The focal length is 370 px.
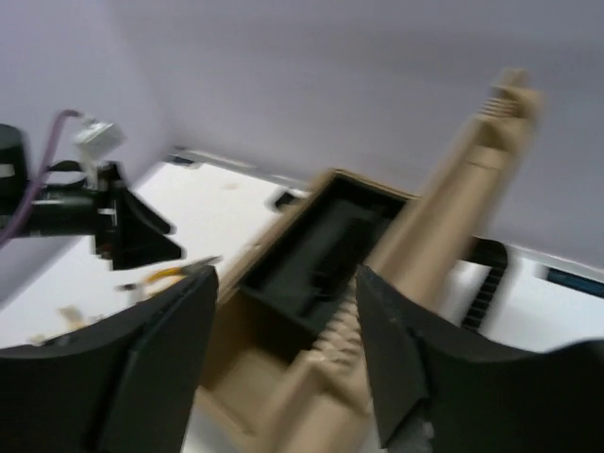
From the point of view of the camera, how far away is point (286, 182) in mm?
946

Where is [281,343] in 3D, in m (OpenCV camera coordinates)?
(-0.037, 0.197, 0.657)

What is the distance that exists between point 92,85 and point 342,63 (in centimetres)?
63.1

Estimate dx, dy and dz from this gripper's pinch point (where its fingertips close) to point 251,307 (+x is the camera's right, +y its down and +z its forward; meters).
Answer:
(-0.077, 0.107, 0.457)

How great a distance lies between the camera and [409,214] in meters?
0.277

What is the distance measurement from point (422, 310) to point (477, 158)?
268 mm

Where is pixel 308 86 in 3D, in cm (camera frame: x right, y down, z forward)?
(1.2, -28.7, 72.7)

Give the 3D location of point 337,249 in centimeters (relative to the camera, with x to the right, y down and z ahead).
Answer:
(5.3, 2.7, 56.4)

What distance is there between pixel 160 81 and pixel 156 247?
68.9cm

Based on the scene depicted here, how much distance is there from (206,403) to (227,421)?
0.118 feet

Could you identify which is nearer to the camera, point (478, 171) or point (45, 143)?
point (478, 171)

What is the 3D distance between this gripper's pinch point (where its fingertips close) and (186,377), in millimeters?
57

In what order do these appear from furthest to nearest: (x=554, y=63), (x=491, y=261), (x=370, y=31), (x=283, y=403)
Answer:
(x=370, y=31) > (x=554, y=63) > (x=491, y=261) > (x=283, y=403)

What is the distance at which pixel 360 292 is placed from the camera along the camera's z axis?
13.3 cm

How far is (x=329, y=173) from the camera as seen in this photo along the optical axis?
2.213 ft

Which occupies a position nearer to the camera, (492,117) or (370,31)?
(492,117)

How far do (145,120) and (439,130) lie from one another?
802 millimetres

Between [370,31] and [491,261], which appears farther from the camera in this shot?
[370,31]

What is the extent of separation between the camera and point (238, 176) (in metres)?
0.991

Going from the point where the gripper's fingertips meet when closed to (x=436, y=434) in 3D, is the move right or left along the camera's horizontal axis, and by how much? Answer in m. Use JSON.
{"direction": "right", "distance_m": 0.031}

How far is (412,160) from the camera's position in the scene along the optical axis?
0.727m

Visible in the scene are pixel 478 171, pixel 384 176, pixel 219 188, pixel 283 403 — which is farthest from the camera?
pixel 219 188

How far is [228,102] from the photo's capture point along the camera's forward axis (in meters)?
0.879

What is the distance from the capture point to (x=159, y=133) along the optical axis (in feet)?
3.599

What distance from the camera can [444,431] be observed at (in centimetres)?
6.3

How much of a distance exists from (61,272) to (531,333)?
3.232 ft

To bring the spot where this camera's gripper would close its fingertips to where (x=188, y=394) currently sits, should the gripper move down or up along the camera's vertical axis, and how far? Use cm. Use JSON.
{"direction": "down", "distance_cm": 3.1}
